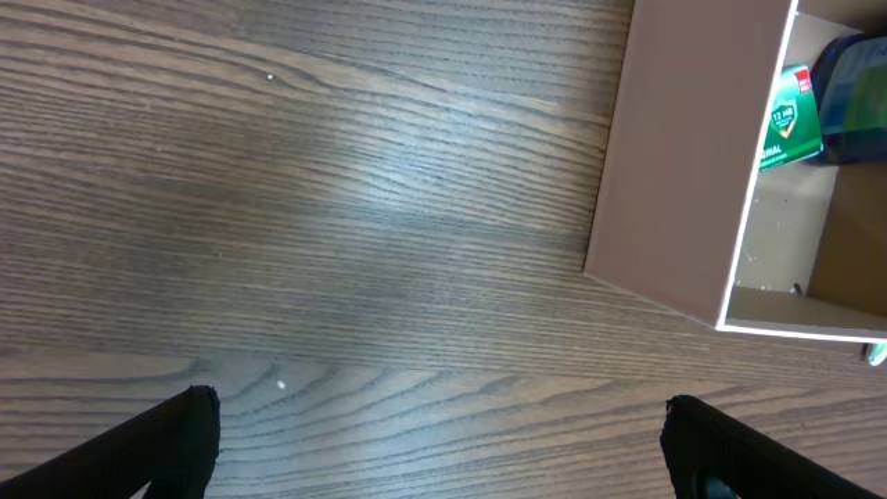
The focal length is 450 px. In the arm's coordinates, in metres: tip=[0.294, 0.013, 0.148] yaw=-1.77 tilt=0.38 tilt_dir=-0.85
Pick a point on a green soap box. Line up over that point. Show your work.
Green soap box: pixel (793, 143)
Going straight down, the gripper lands at: (374, 269)
Gap right in the picture ≈ 0.244 m
Gap up in the picture ≈ 0.074 m
Picture right, in the arm's axes = (cos(yaw), sin(yaw)) = (cos(-1.77), sin(-1.77)) = (-0.198, -0.980)
Picture up, in the arm's axes = (-sin(yaw), cos(yaw)) = (0.980, -0.198)
Move = gap right * picture right + gap up * picture up = 0.244 * (-0.198, -0.980) + 0.074 * (0.980, -0.198) = (0.024, -0.254) m
Goal = tip + move = (0.294, 0.013) + (0.024, -0.254) = (0.318, -0.241) m
Distance to move = sqrt(0.024^2 + (-0.254)^2) = 0.255 m
Lined up before moving (within 0.02 m)? 0.255 >= 0.02, so no
